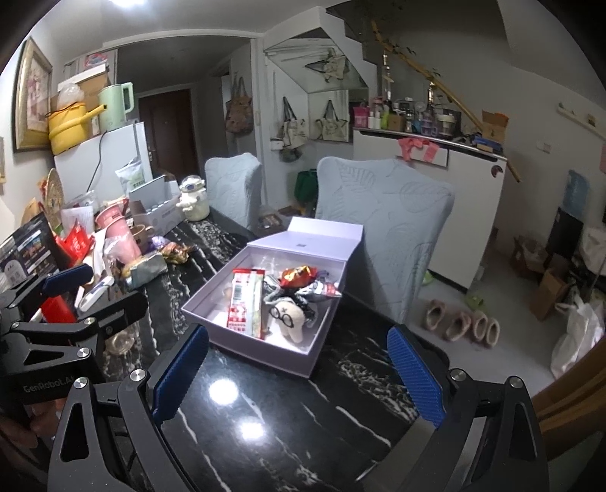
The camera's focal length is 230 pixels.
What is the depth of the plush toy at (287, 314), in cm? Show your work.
True size ≈ 6.7 cm
Edge pixels: (279, 301), (302, 339)
Size in the image = √((302 - 279)² + (339 - 301)²) = 44 px
Depth = focal length × true size / size in the image = 230 × 6.7 / 44 = 35.0 cm
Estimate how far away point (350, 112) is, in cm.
237.3
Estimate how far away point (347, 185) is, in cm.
68.9
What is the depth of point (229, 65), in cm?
188.5
